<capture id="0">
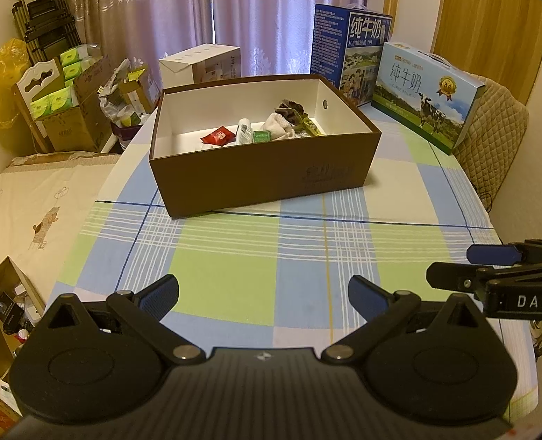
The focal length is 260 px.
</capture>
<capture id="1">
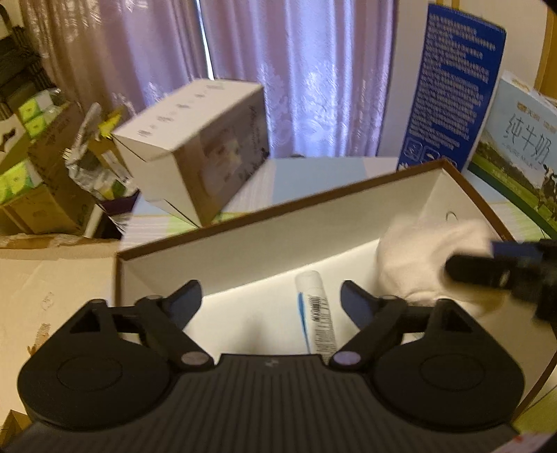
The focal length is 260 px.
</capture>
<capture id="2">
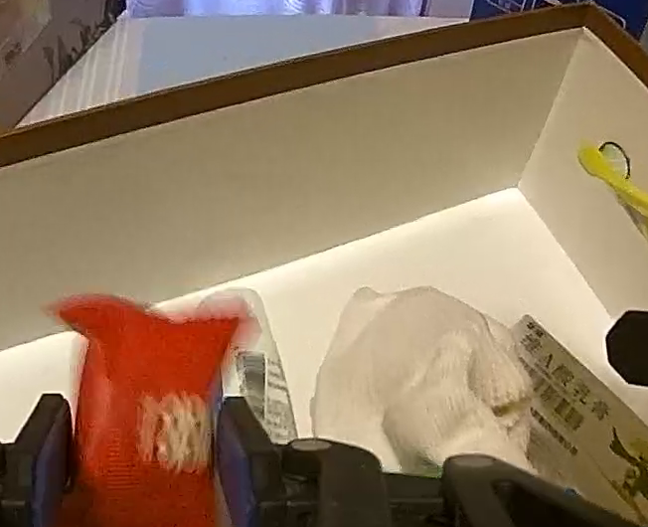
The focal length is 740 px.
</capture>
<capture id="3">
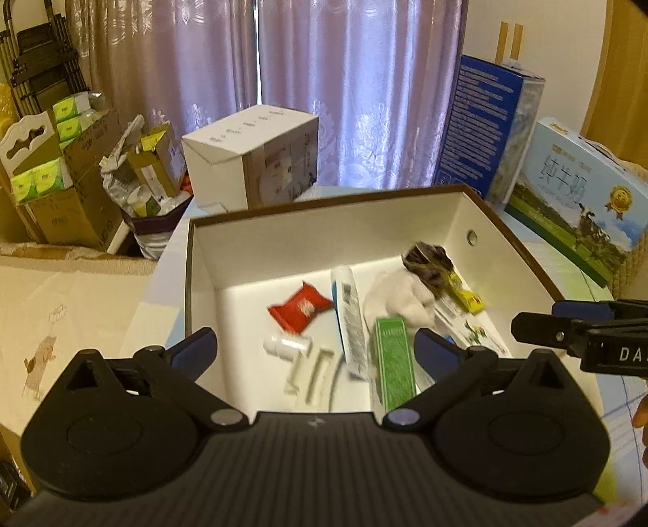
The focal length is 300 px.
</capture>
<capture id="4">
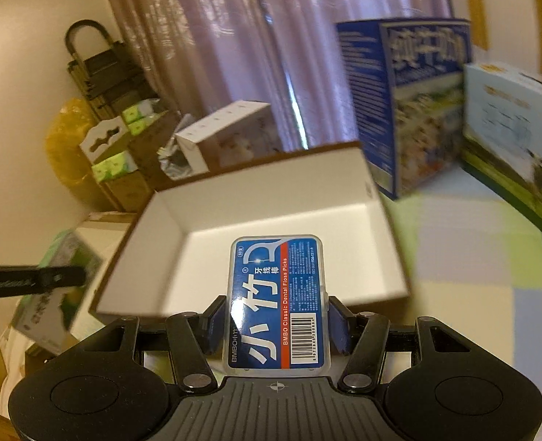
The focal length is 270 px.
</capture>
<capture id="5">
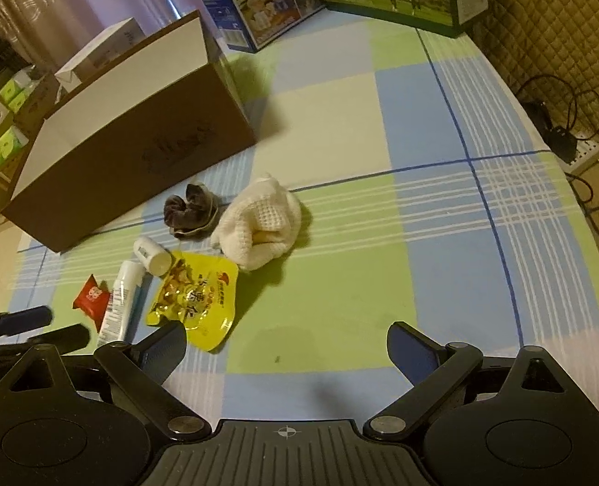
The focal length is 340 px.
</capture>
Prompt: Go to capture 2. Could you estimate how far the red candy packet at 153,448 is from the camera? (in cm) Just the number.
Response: 13.9

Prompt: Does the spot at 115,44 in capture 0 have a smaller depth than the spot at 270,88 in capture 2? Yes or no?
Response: No

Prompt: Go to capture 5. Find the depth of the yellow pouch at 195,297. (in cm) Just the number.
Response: 28.0

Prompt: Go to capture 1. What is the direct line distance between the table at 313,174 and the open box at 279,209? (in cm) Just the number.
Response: 21.0

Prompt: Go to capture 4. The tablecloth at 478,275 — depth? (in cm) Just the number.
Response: 26.8

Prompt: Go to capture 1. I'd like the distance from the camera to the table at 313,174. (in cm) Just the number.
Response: 40.0

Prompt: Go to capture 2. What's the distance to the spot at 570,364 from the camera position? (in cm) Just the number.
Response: 29.0

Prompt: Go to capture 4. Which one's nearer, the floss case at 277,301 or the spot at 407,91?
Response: floss case at 277,301

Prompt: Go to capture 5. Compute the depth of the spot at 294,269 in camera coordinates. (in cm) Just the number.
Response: 28.7

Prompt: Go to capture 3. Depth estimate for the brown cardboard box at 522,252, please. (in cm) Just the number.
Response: 27.6

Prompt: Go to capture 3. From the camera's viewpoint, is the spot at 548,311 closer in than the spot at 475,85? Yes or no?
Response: Yes

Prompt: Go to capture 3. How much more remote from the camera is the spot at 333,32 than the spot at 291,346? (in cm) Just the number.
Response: 67.8

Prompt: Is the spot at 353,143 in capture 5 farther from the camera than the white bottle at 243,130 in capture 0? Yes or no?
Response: No

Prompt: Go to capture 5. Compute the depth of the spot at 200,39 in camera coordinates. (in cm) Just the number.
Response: 46.3

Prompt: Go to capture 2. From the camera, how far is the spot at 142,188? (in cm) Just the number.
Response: 24.4

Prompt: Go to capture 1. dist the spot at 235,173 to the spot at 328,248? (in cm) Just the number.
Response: 16.6

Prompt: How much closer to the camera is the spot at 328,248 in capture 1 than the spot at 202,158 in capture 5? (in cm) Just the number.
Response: 9.8

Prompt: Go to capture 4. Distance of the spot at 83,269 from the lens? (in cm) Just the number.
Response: 19.6

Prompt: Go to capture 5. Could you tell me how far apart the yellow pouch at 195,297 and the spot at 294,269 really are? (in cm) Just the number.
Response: 8.7

